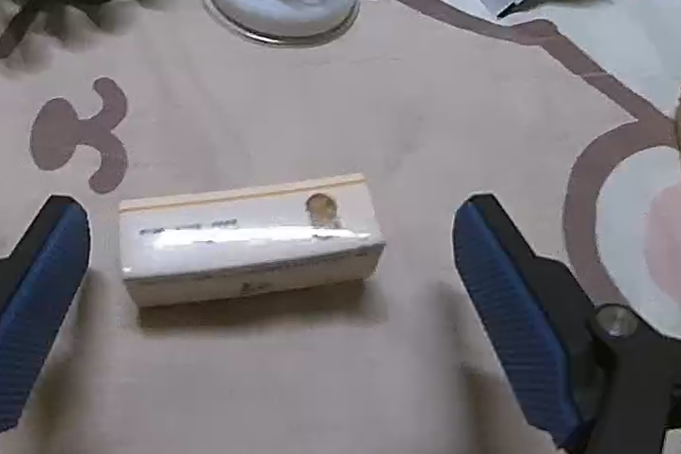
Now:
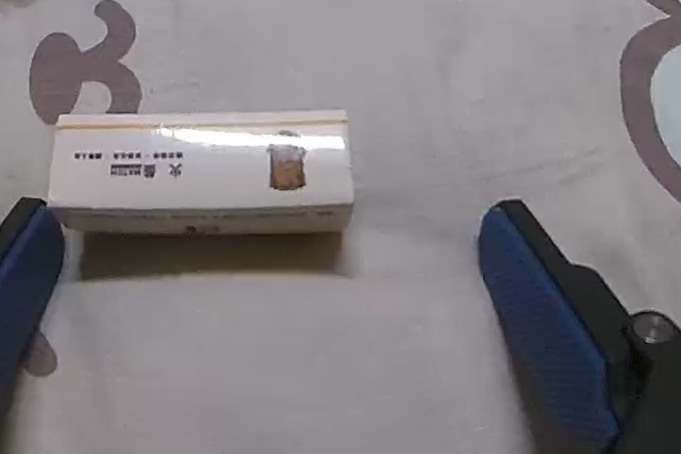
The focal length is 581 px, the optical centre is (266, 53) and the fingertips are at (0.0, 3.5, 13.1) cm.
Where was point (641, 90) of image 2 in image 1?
[588, 198]
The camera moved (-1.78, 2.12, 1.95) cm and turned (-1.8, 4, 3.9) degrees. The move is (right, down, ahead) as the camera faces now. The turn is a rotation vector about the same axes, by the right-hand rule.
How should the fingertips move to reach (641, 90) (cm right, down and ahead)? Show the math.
Same point in image 1: (588, 198)
Lens distortion: too large to triangulate
Depth ≈ 13.7 cm
Right of the camera ≈ 10.5 cm
Down from the camera ≈ 1.0 cm
From the fingertips = (right, down, depth) - fingertips = (10.5, 1.0, 13.7) - (0.0, 3.5, 13.1) = (10.5, -2.5, 0.6) cm
Would closing now pinch that exact spot? no
